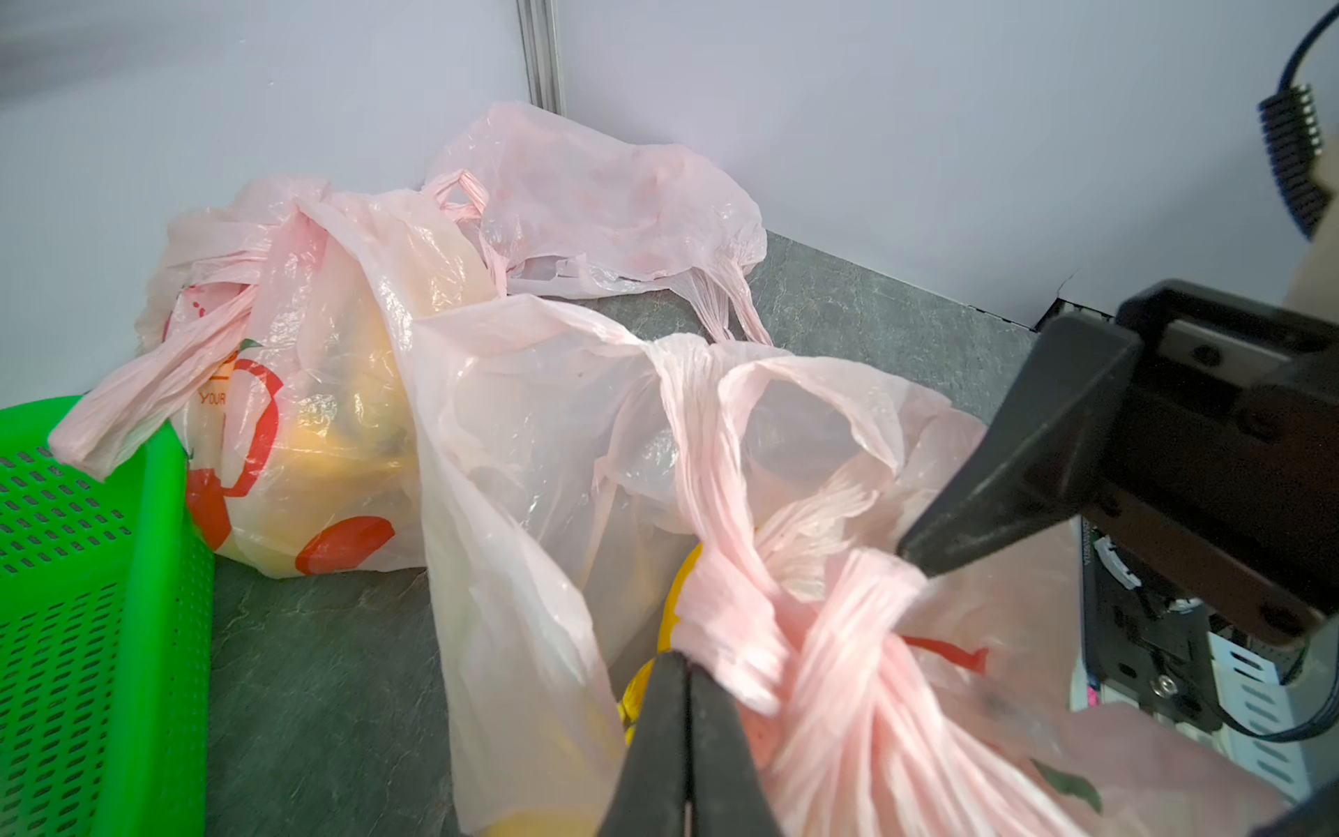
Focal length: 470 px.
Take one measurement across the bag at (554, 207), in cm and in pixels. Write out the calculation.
Real span ≈ 31.3 cm
Endpoints: (427, 181), (765, 252)
Span in the image = √((765 - 427)² + (252 - 181)²) = 345 px
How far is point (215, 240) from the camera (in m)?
0.26
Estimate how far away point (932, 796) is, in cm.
7.6
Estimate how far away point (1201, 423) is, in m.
0.11
